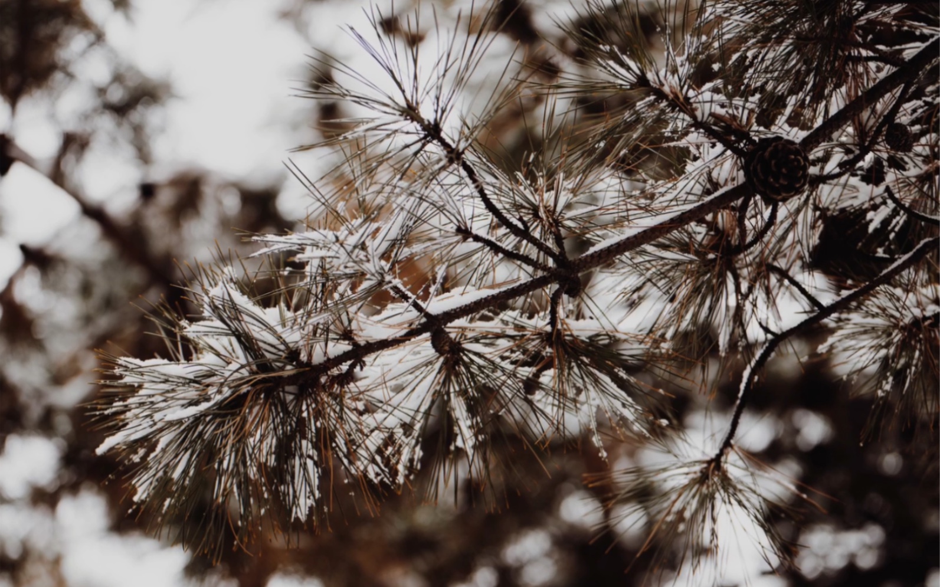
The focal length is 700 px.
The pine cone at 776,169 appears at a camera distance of 52.1 centimeters.
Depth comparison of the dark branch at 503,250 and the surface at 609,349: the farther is the surface at 609,349.
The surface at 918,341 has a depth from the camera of 72.6 centimeters.
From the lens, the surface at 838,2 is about 57.6 centimeters away.
